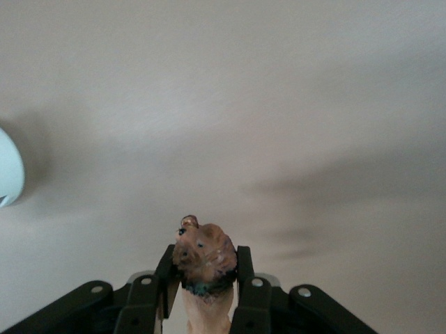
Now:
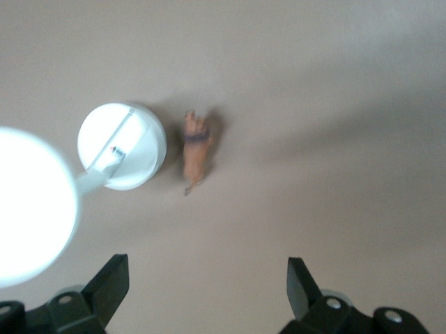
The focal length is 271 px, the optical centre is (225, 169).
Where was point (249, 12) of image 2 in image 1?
[102, 11]
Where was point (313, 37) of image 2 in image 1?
[182, 50]
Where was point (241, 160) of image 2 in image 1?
[104, 199]
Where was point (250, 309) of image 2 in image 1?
out of view
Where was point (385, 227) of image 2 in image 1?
hidden
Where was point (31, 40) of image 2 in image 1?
out of view
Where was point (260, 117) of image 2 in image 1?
[122, 149]
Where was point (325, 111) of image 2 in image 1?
[199, 151]
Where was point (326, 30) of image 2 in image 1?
[198, 42]
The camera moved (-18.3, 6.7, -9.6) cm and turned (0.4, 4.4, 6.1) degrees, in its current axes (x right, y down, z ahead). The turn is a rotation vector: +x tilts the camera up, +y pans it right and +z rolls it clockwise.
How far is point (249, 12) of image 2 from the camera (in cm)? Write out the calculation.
In image 1: (102, 11)
Lens distortion: small
Corrected for the turn = (102, 11) rotated by (-0.4, -4.4, -6.1) degrees = (60, 23)
Parallax in x = 60 - 249 = -189 px
Pixels from centre = 60 - 225 = -165 px
Depth = (focal length × move right - pixels from centre × move ahead) / parallax = (271 × (-18.3) - (-165) × (-9.6)) / (-189) = (-4959.3 - 1584) / (-189) = -6543.3 / (-189) = 34.6 cm
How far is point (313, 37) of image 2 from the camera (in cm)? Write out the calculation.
In image 1: (182, 50)
Lens distortion: small
Corrected for the turn = (182, 50) rotated by (-0.4, -4.4, -6.1) degrees = (148, 57)
Parallax in x = 148 - 313 = -165 px
Pixels from centre = 148 - 225 = -77 px
Depth = (focal length × move right - pixels from centre × move ahead) / parallax = (271 × (-18.3) - (-77) × (-9.6)) / (-165) = (-4959.3 - 739.2) / (-165) = -5698.5 / (-165) = 34.5 cm
